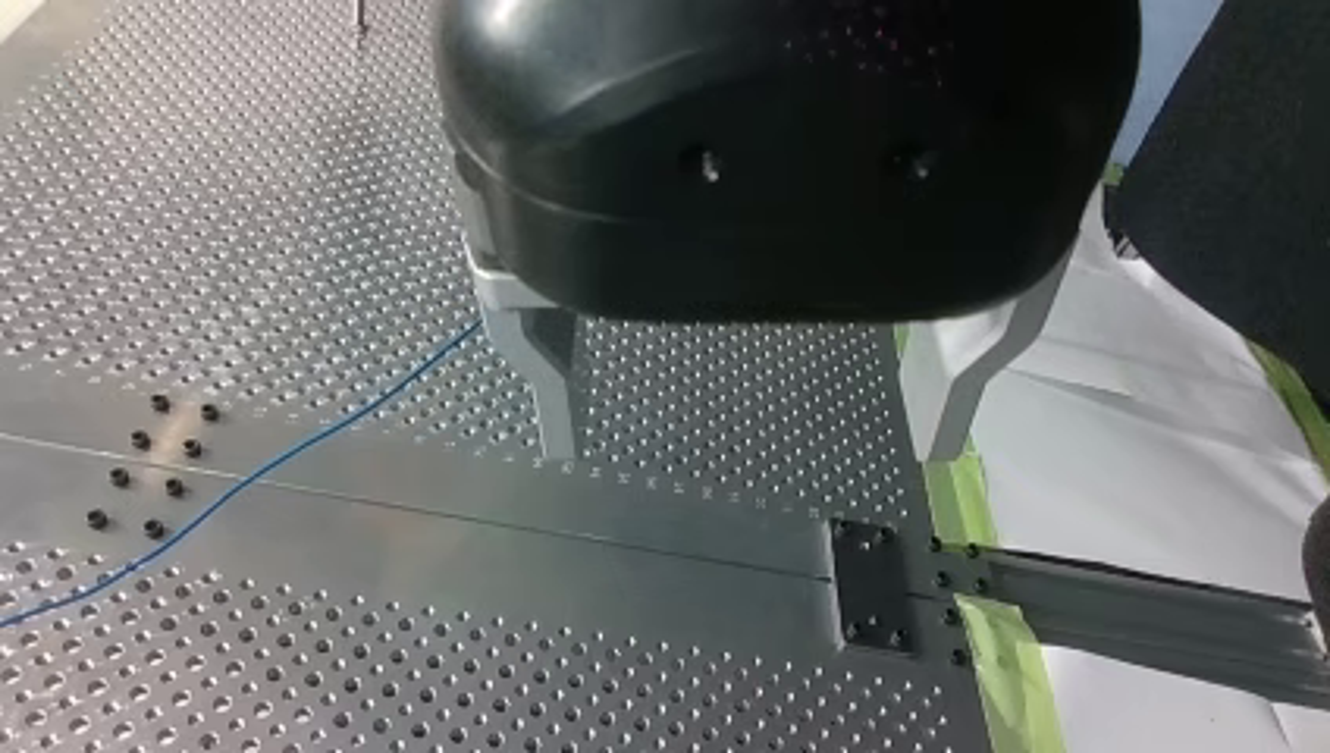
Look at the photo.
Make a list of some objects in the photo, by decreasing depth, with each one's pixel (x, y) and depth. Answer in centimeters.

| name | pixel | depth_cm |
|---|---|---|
| black metal bracket | [867, 560] | 66.0 |
| green tape | [1008, 663] | 63.4 |

